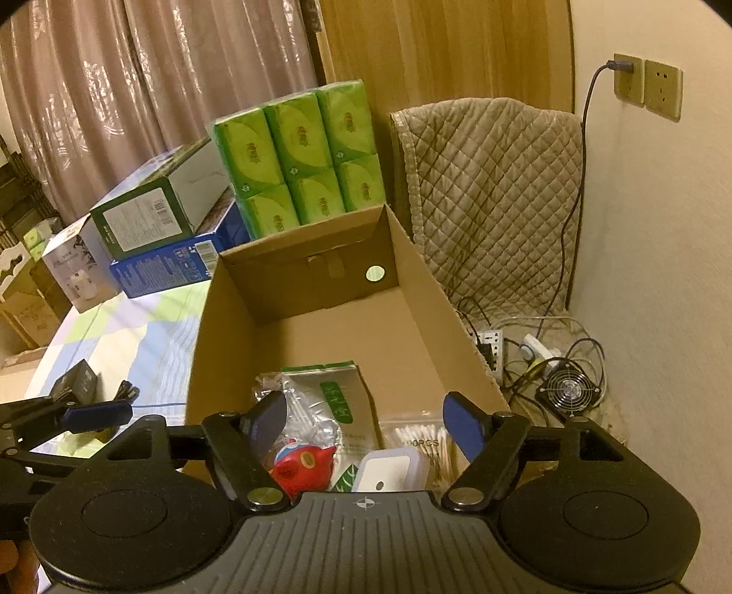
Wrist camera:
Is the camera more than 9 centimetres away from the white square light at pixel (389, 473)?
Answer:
yes
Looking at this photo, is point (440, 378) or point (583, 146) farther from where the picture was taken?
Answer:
point (583, 146)
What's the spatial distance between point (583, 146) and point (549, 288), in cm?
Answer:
35.4 centimetres
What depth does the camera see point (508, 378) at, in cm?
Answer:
68.8 centimetres
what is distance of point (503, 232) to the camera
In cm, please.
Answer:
67.8 centimetres
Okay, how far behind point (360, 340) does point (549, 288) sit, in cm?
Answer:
33.5 centimetres
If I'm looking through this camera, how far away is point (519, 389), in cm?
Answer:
65.8 centimetres
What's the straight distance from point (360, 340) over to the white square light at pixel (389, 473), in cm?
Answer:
20.7 centimetres
